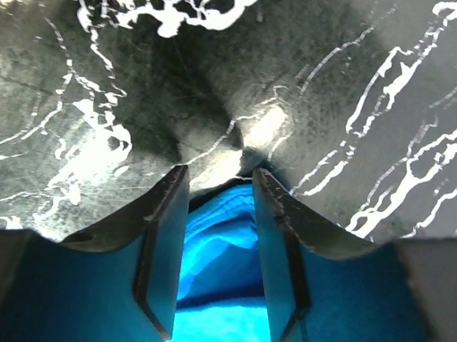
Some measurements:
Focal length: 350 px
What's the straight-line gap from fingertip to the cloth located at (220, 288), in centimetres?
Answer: 7.4 centimetres
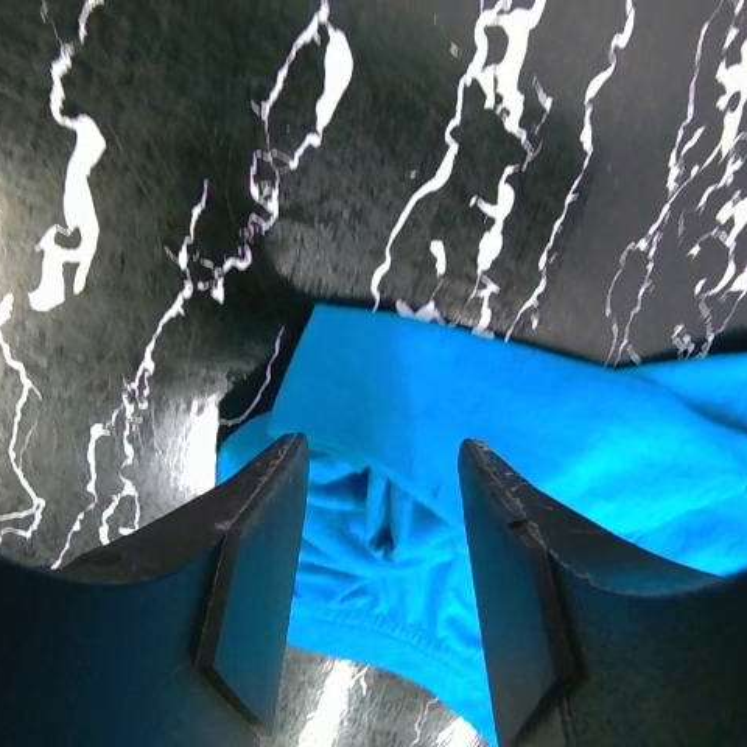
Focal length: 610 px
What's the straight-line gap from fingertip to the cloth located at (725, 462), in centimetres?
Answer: 15.8 centimetres
